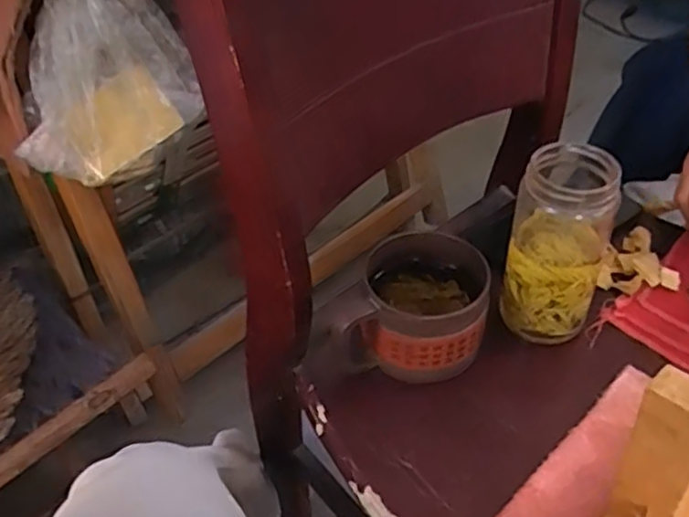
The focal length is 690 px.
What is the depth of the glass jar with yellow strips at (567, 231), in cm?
52.8
